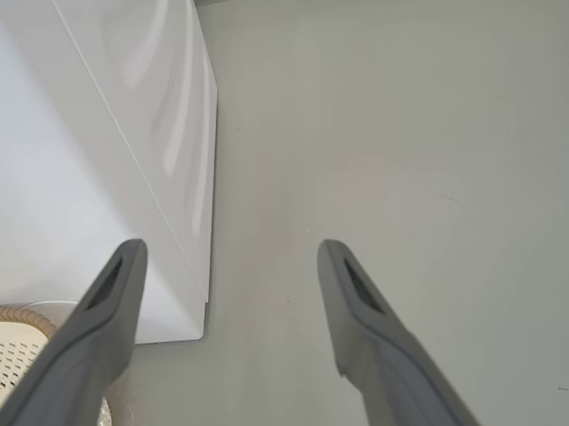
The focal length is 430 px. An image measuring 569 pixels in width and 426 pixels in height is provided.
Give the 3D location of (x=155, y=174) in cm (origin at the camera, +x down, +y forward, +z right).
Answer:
(-3.1, 34.2, -10.5)

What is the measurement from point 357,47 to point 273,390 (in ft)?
1.990

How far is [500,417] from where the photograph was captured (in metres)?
0.400

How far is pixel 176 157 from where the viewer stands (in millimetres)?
410

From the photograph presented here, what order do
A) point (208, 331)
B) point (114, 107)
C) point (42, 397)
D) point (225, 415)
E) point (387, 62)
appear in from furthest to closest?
point (387, 62)
point (208, 331)
point (225, 415)
point (114, 107)
point (42, 397)

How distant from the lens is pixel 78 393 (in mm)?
64

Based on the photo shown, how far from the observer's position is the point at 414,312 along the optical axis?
468 millimetres

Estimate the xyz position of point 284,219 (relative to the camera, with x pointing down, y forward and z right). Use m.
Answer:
(0.009, 0.562, -0.001)

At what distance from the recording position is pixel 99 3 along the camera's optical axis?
263mm

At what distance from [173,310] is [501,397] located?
12.03 inches

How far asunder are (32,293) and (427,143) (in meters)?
0.519

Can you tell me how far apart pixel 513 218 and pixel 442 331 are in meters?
0.169

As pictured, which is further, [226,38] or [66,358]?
[226,38]

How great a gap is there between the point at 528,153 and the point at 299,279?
0.334m

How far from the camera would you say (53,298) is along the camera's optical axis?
1.140ft

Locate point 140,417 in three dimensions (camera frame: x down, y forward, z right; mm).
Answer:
(212, 420, -147)

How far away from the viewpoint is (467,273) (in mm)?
491

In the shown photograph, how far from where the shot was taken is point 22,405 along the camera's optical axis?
0.193 feet

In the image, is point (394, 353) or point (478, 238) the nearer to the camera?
point (394, 353)

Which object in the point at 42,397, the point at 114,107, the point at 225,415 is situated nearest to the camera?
the point at 42,397

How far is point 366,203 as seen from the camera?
0.563 metres

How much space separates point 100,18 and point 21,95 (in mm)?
99
